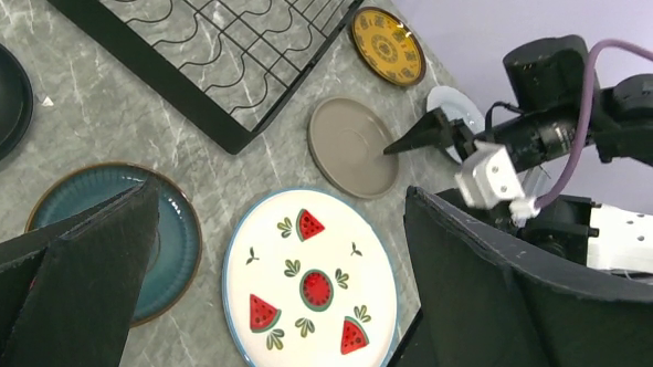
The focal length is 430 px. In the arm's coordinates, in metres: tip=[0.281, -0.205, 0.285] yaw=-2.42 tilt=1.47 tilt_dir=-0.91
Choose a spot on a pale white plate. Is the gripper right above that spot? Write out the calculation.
Pale white plate: pixel (297, 348)
Spot straight below the gripper: (124, 318)
Error right in the image ≈ 0.159 m
Error up in the image ≈ -0.010 m
Image right, in the arm's axes = (cos(yaw), sin(yaw)) = (cos(-2.42), sin(-2.42)) = (-0.751, -0.661)
Image up, in the arm's axes = (-sin(yaw), cos(yaw)) = (0.661, -0.751)
Move = error right × image right + error up × image up = 0.159 × (-0.751, -0.661) + (-0.010) × (0.661, -0.751) = (-0.126, -0.098) m
New position = tip + move = (0.281, -0.205) + (-0.126, -0.098) = (0.155, -0.303) m
Distance to move = √((-0.126)² + (-0.098)²) = 0.160 m
Lined up (within 0.02 m)? 0.160 ≥ 0.02, so no
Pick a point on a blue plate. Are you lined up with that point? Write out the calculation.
Blue plate: pixel (175, 255)
Spot straight below the gripper: (124, 318)
Error right in the image ≈ 0.030 m
Error up in the image ≈ 0.056 m
Image right, in the arm's axes = (cos(yaw), sin(yaw)) = (cos(-2.42), sin(-2.42)) = (-0.751, -0.661)
Image up, in the arm's axes = (-sin(yaw), cos(yaw)) = (0.661, -0.751)
Move = error right × image right + error up × image up = 0.030 × (-0.751, -0.661) + 0.056 × (0.661, -0.751) = (0.014, -0.062) m
New position = tip + move = (0.281, -0.205) + (0.014, -0.062) = (0.295, -0.267) m
Distance to move = √(0.014² + (-0.062)²) = 0.064 m
Lined up (within 0.02 m)? 0.064 ≥ 0.02, so no
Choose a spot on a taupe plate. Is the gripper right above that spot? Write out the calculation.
Taupe plate: pixel (349, 136)
Spot straight below the gripper: (124, 318)
Error right in the image ≈ 0.235 m
Error up in the image ≈ 0.253 m
Image right, in the arm's axes = (cos(yaw), sin(yaw)) = (cos(-2.42), sin(-2.42)) = (-0.751, -0.661)
Image up, in the arm's axes = (-sin(yaw), cos(yaw)) = (0.661, -0.751)
Move = error right × image right + error up × image up = 0.235 × (-0.751, -0.661) + 0.253 × (0.661, -0.751) = (-0.009, -0.345) m
New position = tip + move = (0.281, -0.205) + (-0.009, -0.345) = (0.272, -0.550) m
Distance to move = √((-0.009)² + (-0.345)²) = 0.345 m
Lined up (within 0.02 m)? 0.345 ≥ 0.02, so no
